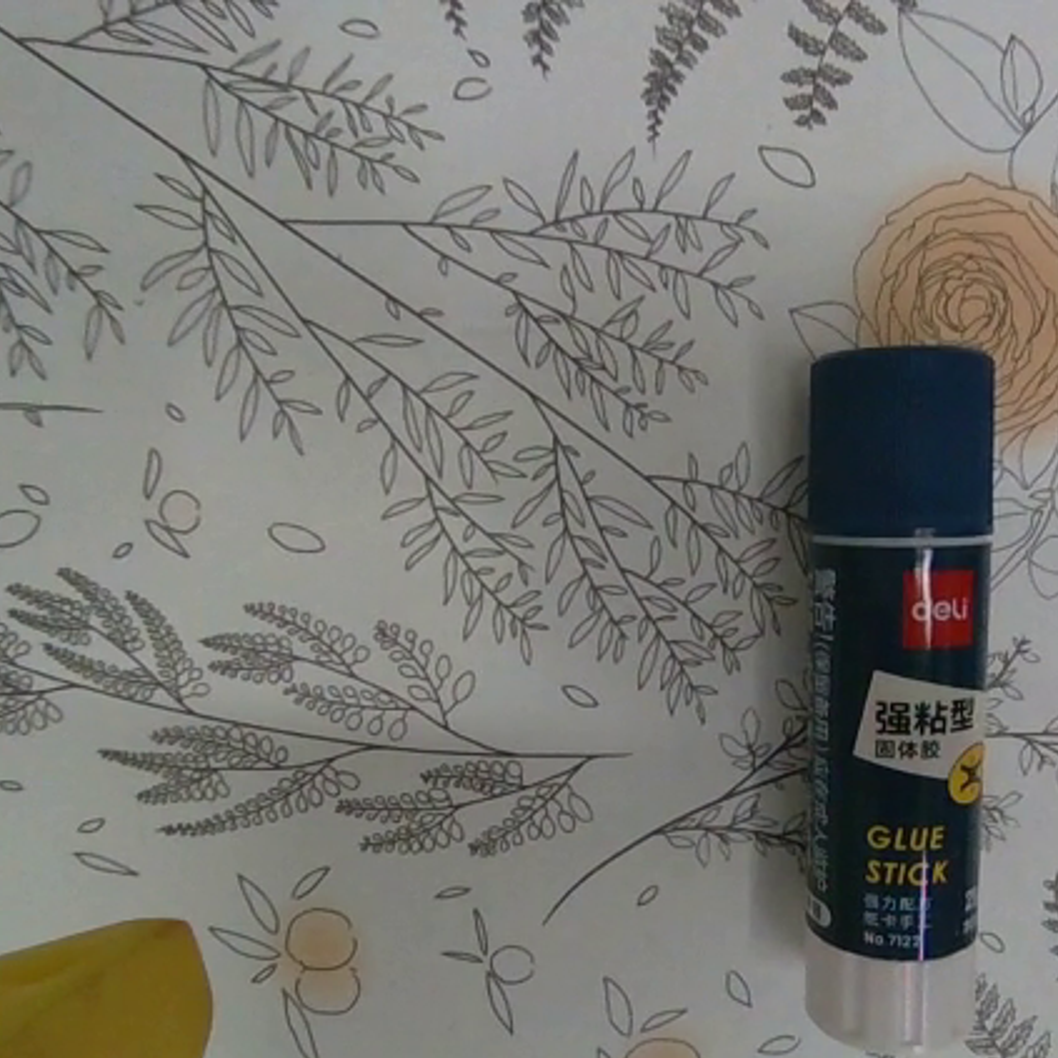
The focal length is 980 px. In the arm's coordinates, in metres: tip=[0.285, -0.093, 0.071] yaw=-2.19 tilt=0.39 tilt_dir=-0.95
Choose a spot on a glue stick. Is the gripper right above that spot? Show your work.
Glue stick: pixel (896, 676)
Spot straight below the gripper: (636, 793)
Error right in the image: about 0.032 m
Error up in the image: about 0.022 m
Image right, in the arm's axes = (cos(yaw), sin(yaw)) = (cos(-2.19), sin(-2.19)) = (-0.580, -0.814)
Image up, in the arm's axes = (-sin(yaw), cos(yaw)) = (0.814, -0.580)
Move = error right * image right + error up * image up = 0.032 * (-0.580, -0.814) + 0.022 * (0.814, -0.580) = (-0.001, -0.039) m
Target = tip + move = (0.285, -0.093) + (-0.001, -0.039) = (0.284, -0.132) m
Length of the move = sqrt((-0.001)^2 + (-0.039)^2) = 0.039 m
Lined up (within 0.02 m)? 0.039 >= 0.02, so no
